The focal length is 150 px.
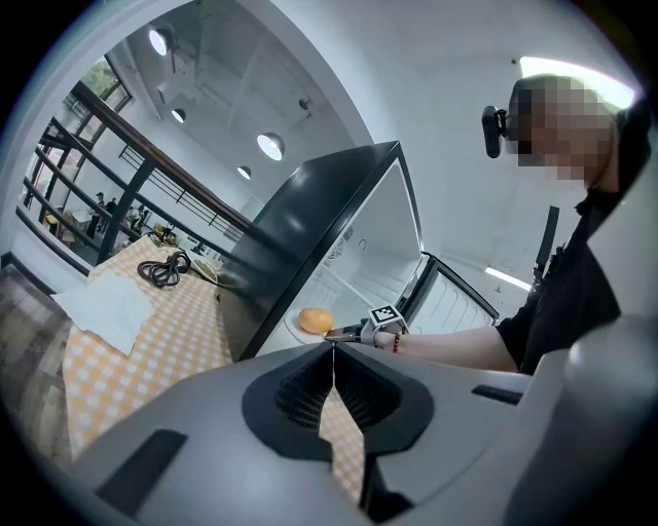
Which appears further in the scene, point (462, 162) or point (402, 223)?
point (462, 162)

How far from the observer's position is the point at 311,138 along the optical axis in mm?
2532

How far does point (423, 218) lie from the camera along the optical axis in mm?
2396

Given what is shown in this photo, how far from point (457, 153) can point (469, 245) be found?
7.664 ft

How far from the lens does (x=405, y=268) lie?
0.525 m

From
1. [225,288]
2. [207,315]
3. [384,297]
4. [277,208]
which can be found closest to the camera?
[207,315]

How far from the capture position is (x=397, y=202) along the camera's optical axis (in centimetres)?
34.8

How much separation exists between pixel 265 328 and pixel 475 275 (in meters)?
5.418

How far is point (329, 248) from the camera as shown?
0.724 ft

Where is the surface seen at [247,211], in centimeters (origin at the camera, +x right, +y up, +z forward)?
(-246.4, 157.2, 409.6)

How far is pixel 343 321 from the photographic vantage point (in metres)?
0.555

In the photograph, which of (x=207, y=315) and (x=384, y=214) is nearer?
(x=207, y=315)

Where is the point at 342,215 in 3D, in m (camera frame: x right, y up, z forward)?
(0.017, 0.071, 0.217)

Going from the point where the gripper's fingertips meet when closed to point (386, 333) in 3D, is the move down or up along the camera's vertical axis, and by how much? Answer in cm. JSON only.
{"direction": "down", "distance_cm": 10.1}

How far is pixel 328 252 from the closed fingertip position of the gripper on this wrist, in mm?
134

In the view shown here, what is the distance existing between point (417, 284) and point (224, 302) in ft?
1.843

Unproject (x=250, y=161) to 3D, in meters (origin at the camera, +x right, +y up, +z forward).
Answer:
(-2.098, 2.674, 3.322)

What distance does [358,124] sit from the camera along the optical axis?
107.0cm

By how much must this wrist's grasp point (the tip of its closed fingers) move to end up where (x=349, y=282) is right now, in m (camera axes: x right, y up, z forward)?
(0.064, -0.018, 0.511)

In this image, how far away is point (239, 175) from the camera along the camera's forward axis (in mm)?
3578

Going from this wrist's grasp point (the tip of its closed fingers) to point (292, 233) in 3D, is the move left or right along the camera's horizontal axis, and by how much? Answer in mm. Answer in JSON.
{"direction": "left", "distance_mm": 75}

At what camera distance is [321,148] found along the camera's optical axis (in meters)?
2.644

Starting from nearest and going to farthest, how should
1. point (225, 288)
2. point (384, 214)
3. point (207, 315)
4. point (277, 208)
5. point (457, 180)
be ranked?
1. point (207, 315)
2. point (225, 288)
3. point (277, 208)
4. point (384, 214)
5. point (457, 180)

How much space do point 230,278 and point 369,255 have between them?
1.655 feet

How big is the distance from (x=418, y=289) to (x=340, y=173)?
427 millimetres

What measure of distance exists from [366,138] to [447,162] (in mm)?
2059

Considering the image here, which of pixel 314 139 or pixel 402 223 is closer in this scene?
pixel 402 223
